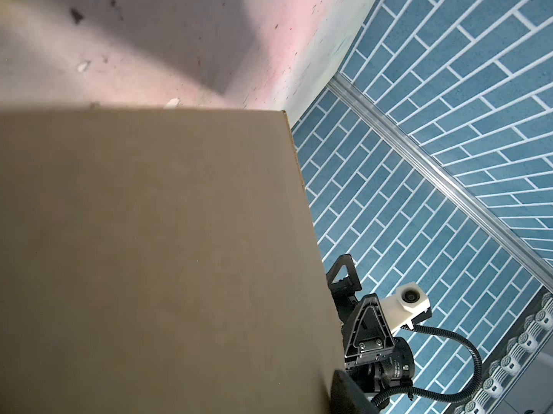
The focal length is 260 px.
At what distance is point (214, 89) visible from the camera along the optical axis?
0.572 ft

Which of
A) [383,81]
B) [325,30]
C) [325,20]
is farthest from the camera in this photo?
[383,81]

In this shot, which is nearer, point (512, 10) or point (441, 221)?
point (512, 10)

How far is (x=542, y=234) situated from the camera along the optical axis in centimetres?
70.4

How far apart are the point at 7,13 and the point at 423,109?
750 millimetres

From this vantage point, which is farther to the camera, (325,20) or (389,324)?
(389,324)

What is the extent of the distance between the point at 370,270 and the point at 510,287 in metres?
0.395

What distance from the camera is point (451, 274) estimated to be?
776mm

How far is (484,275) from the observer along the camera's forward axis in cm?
78.2

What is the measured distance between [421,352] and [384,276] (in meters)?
0.226

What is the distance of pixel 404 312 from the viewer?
1.179 feet

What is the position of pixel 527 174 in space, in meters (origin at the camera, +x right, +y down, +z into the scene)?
(0.521, -0.060, 0.607)

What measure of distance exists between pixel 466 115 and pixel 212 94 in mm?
622

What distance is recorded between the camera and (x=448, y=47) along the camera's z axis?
527 millimetres

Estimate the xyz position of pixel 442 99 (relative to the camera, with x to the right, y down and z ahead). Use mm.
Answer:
(350, -212, 616)

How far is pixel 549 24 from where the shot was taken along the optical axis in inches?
16.31

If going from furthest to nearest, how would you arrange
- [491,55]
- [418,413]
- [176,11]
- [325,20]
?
[418,413], [491,55], [325,20], [176,11]

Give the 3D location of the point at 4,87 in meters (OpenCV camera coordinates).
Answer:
(-0.073, -0.030, 0.065)

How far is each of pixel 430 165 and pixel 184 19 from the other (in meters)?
0.809

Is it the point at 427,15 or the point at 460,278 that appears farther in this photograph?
the point at 460,278

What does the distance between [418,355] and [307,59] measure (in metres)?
0.791

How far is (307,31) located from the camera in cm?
27.5

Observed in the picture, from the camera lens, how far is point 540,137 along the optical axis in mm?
533
